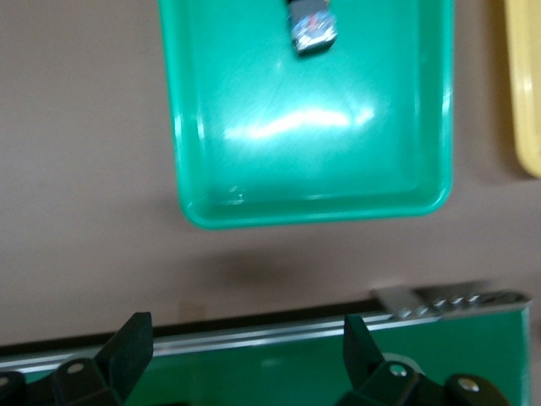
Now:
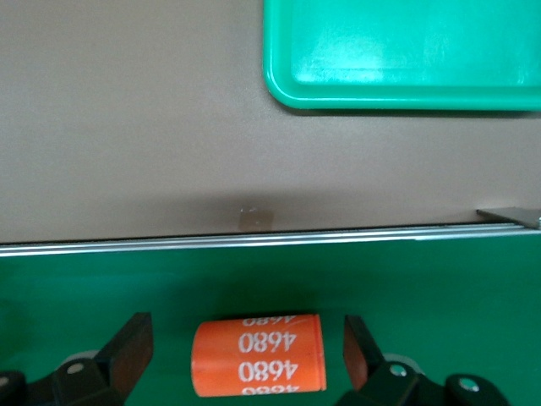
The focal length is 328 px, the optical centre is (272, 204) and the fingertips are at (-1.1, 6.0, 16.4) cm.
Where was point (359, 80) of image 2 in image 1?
[259, 200]
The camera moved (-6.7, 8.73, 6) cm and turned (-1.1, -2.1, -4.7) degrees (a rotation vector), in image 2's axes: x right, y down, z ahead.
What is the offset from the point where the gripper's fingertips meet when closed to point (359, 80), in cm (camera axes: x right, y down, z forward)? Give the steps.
In image 1: (259, 200)
Lens distortion: small
Corrected for the turn = (259, 200) rotated by (1.1, 2.1, 4.7) degrees = (272, 193)
Parallax in y = 193 - 80 = 113 px
Pixels from centre = 193 - 204 = -11 px
Depth = (focal length * move down - pixels from centre * move ahead) / parallax = (328 * 8.73 - (-11) * 6) / 113 = (2863.44 - (-66)) / 113 = 2929.44 / 113 = 25.9 cm
Right of the camera = (x - centre x) * depth / focal length = (359 - 272) * 25.9 / 328 = 6.9 cm
Down from the camera = (y - centre y) * depth / focal length = (80 - 204) * 25.9 / 328 = -9.8 cm
From the fingertips = (right, down, depth) - fingertips = (6.9, -9.8, 25.9) - (-1.1, 6.0, 16.4) = (8.0, -15.8, 9.5) cm
Between the fingers? no
